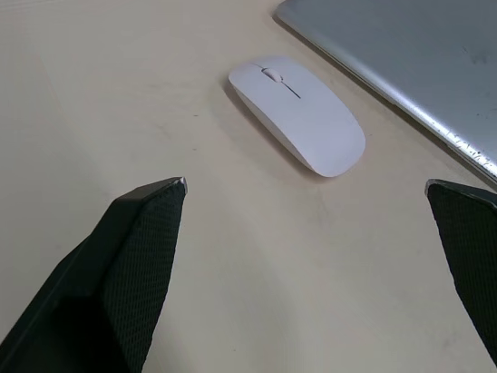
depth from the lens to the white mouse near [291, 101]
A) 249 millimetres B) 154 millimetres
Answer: A
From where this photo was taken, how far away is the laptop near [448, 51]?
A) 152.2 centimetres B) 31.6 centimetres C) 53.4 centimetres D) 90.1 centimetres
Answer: B
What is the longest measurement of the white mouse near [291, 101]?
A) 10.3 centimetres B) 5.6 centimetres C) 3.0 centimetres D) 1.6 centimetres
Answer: A
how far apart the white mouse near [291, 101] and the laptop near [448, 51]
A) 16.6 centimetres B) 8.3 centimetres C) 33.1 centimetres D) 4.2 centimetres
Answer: A
